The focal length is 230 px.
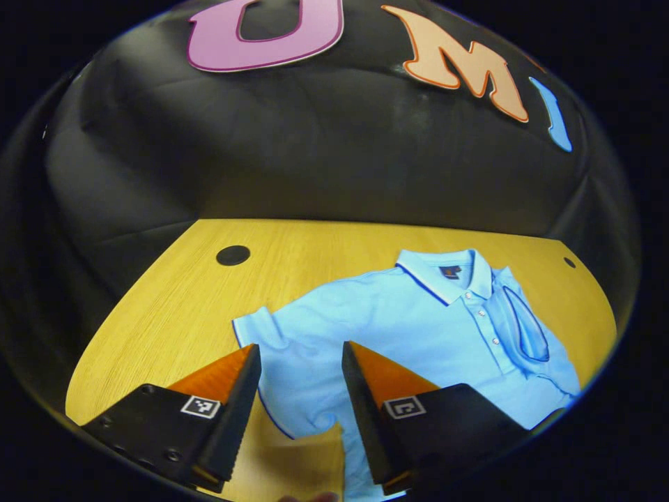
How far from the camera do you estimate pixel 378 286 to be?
10.74 inches

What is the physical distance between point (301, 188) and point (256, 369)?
0.331 meters

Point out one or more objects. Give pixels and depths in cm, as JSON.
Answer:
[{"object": "pale wooden tabletop", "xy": [187, 300], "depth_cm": 22.6}]

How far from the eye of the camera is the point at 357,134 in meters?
0.314

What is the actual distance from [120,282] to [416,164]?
740 mm

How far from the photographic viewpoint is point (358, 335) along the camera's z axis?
21.0 centimetres

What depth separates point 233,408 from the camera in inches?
2.54

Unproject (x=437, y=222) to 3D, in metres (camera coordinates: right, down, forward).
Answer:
(0.213, -0.068, 0.423)

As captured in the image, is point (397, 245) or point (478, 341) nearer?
point (478, 341)

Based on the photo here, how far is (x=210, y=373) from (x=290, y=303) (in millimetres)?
150

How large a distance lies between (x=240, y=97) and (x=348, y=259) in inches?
13.81

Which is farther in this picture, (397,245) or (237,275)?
(397,245)

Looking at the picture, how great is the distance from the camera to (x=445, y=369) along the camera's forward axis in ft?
0.557

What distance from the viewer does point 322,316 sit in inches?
8.97

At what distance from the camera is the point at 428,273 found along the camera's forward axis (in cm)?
29.3

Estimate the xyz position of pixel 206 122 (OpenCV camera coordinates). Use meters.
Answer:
(-0.209, -0.256, 0.275)

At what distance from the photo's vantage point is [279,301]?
24.5cm

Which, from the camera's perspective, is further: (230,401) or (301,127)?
(301,127)
